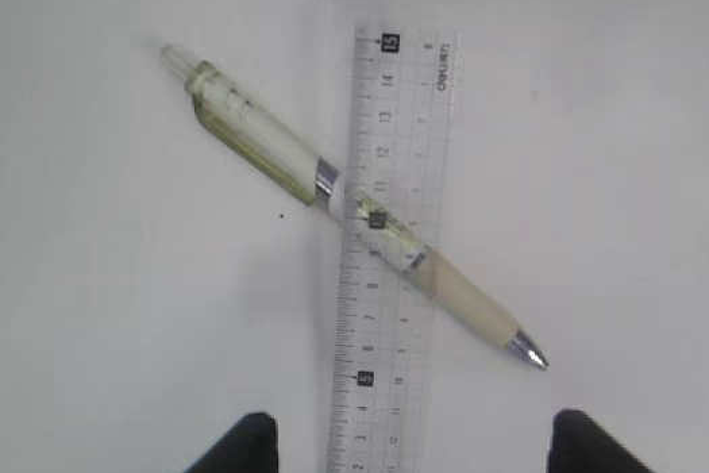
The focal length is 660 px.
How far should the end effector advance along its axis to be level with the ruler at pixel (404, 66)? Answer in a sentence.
Projected onto the approach axis, the distance from the fingertips to the ruler at pixel (404, 66) comes to 0.113 m.
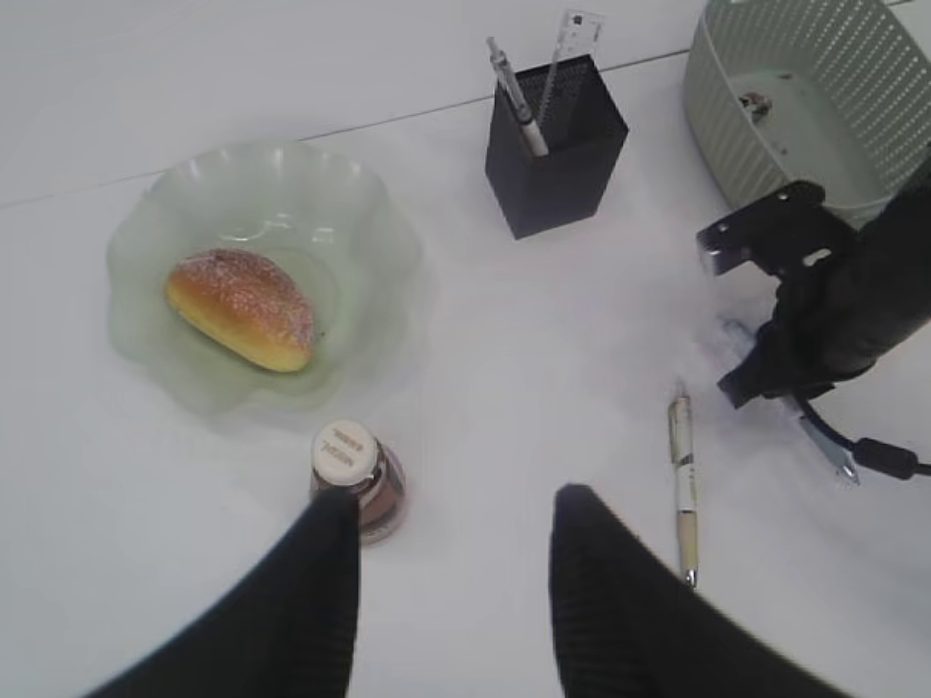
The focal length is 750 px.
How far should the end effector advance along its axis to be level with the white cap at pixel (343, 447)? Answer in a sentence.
Projected onto the approach axis, the distance from the fingertips to the white cap at pixel (343, 447) comes to 0.224 m.
